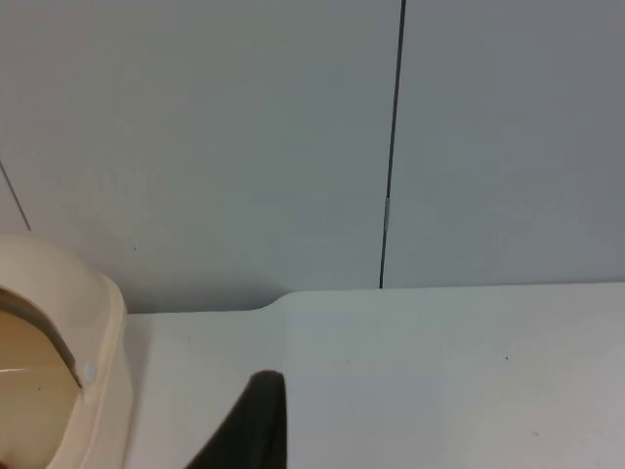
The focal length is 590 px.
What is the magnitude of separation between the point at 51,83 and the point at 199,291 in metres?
0.308

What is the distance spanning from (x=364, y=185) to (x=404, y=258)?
129 mm

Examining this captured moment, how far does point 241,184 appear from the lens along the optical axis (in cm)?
64.1

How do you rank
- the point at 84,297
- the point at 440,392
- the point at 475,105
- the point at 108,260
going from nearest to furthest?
the point at 84,297
the point at 475,105
the point at 440,392
the point at 108,260

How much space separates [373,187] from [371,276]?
14.4cm

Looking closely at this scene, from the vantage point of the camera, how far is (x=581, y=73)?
561mm

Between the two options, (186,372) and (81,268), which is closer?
(81,268)

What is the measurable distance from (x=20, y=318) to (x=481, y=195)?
473 mm

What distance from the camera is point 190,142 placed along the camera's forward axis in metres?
0.602

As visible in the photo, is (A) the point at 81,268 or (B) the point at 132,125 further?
(B) the point at 132,125

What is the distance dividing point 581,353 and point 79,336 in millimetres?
534

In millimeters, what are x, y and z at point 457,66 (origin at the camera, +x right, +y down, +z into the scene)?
(134, -170, 552)

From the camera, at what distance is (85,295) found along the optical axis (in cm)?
50.8

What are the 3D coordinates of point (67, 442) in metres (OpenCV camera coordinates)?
(-0.185, 0.145, 0.457)

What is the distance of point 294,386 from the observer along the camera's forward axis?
2.155ft

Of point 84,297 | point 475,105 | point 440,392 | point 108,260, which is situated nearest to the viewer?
point 84,297

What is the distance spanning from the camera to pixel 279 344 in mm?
702

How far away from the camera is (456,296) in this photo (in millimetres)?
756

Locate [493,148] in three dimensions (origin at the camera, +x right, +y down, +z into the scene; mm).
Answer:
(188, -107, 618)

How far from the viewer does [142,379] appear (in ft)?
2.196

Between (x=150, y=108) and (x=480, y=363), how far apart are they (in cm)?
44.5

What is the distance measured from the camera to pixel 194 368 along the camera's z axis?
0.679 metres

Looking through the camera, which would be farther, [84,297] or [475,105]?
[475,105]
